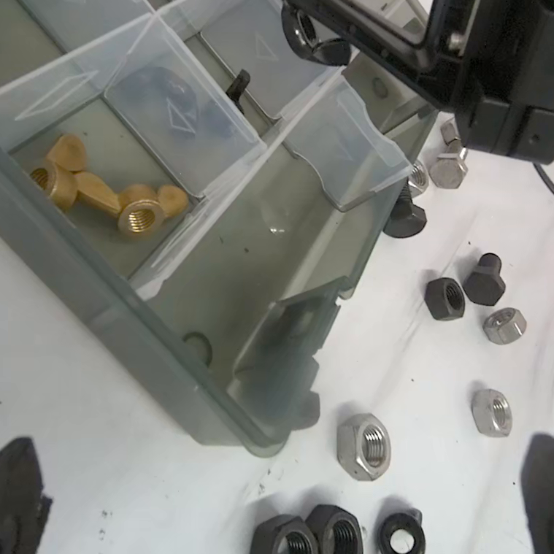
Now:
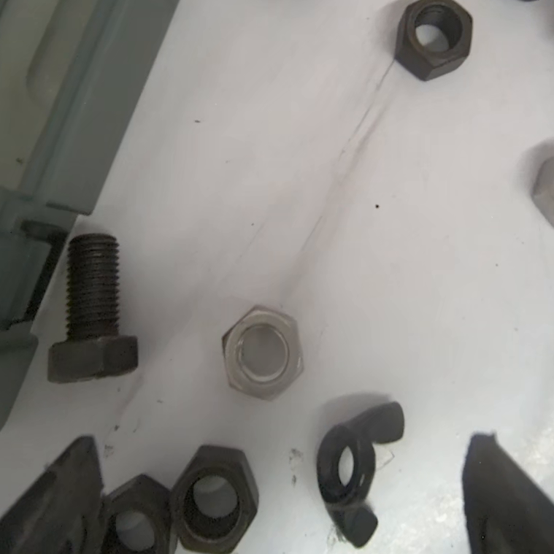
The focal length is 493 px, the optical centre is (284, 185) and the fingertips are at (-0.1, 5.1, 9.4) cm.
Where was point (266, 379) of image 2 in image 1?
[369, 468]
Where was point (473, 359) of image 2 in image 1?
[445, 497]
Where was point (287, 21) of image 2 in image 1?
[383, 251]
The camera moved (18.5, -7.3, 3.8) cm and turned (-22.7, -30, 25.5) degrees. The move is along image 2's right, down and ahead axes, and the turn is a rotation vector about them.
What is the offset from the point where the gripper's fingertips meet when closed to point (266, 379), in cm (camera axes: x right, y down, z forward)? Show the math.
In image 1: (369, 468)
Lens distortion: small
Corrected for the turn = (369, 468) rotated by (22.7, 30, -25.5) degrees = (757, 161)
Disparity in x = 757 − 266 = 491 px
Pixels from centre = 757 − 284 = 473 px
Depth = (focal length × move right − pixels from centre × move ahead) / disparity = (493 × 18.5 − 473 × 3.8) / 491 = (9120.5 − 1797.4) / 491 = 7323.1 / 491 = 14.9 cm
Right of the camera ≈ -0.6 cm
Down from the camera ≈ 5.5 cm
From the fingertips = (right, down, depth) − fingertips = (-0.6, 5.5, 14.9) − (-0.1, 5.1, 9.4) = (-0.5, 0.4, 5.5) cm
Would closing now pinch that exact spot? no
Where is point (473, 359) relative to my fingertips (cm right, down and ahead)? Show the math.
In image 1: (445, 497)
Lens distortion: small
Corrected for the turn = (445, 497) rotated by (22.7, 30, -25.5) degrees = (896, 160)
Disparity in x = 896 − 473 = 423 px
Pixels from centre = 896 − 284 = 612 px
Depth = (focal length × move right − pixels from centre × move ahead) / disparity = (493 × 18.5 − 612 × 3.8) / 423 = (9120.5 − 2325.6) / 423 = 6794.9 / 423 = 16.1 cm
Right of the camera ≈ 6.2 cm
Down from the camera ≈ 5.3 cm
From the fingertips = (right, down, depth) − fingertips = (6.2, 5.3, 16.1) − (-0.1, 5.1, 9.4) = (6.3, 0.2, 6.7) cm
Would closing now pinch that exact spot? no
